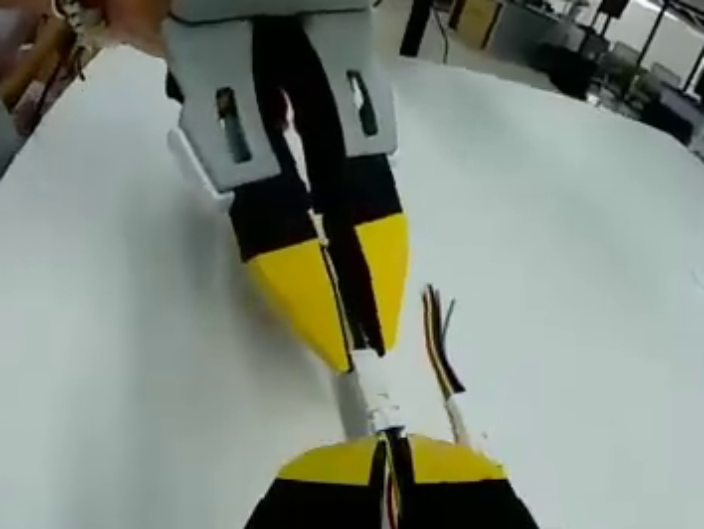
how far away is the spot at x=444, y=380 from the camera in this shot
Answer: Close to 0.180 meters.
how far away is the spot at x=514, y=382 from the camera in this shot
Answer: Close to 0.191 meters.
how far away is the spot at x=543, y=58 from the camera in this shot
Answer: Close to 4.205 meters.
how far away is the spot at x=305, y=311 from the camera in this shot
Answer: Close to 0.132 meters.
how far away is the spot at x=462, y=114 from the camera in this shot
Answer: Close to 0.442 meters.
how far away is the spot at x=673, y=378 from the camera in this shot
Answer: Close to 0.210 meters.
